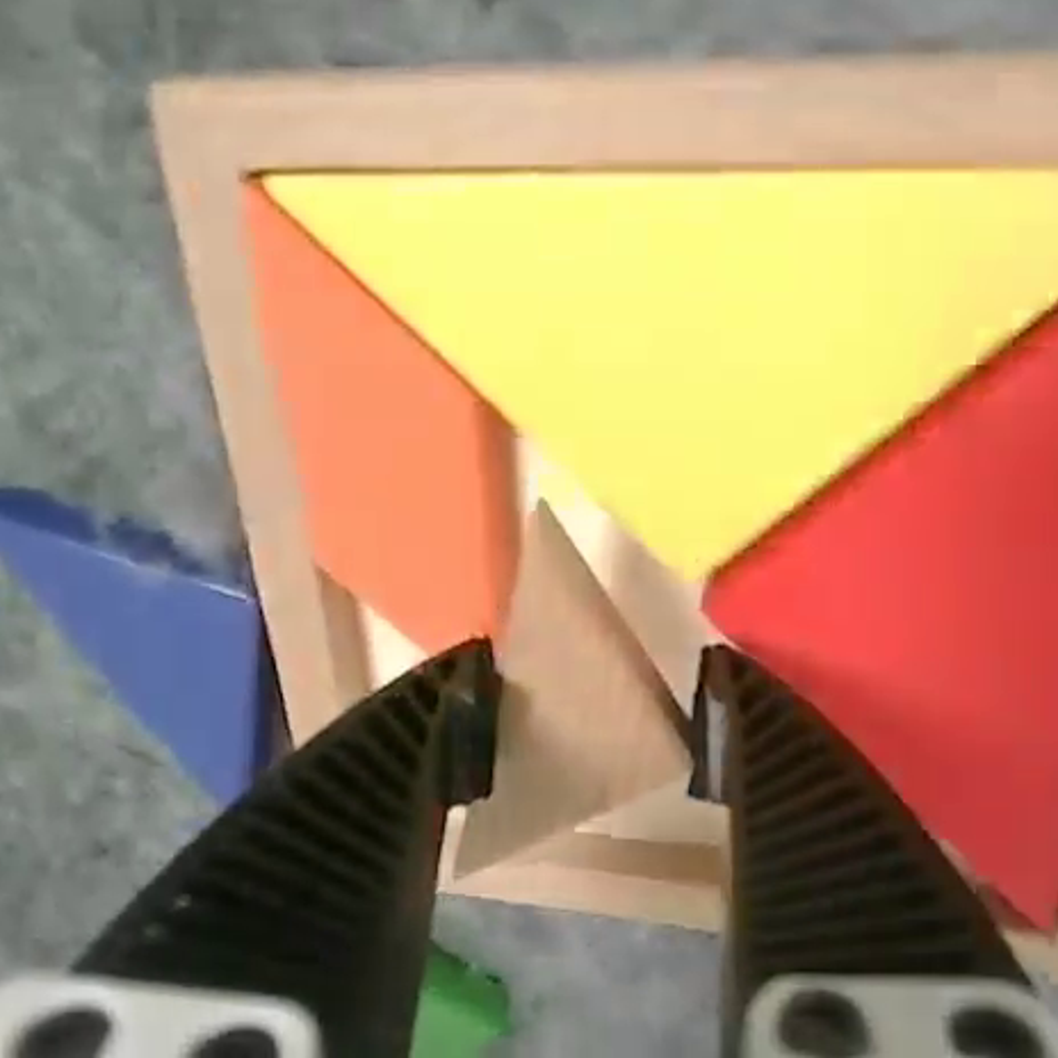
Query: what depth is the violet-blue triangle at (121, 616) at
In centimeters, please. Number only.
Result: 16.2
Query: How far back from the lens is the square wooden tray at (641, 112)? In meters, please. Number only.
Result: 0.110
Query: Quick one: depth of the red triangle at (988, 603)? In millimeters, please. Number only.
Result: 129
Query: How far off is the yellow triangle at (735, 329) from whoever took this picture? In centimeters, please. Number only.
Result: 11.8
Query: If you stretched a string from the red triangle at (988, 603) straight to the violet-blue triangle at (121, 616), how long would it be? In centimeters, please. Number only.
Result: 12.6
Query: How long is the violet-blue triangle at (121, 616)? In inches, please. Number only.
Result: 2.1
